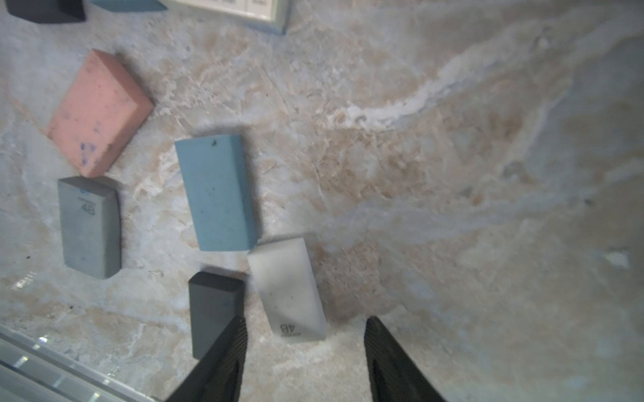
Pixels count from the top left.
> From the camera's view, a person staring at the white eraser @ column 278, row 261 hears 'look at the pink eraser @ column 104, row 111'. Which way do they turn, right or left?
left
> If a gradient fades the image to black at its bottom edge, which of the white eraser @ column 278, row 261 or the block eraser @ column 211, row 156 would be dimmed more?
the white eraser
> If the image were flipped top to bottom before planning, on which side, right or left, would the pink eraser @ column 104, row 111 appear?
left
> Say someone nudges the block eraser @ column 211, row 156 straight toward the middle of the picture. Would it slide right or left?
right
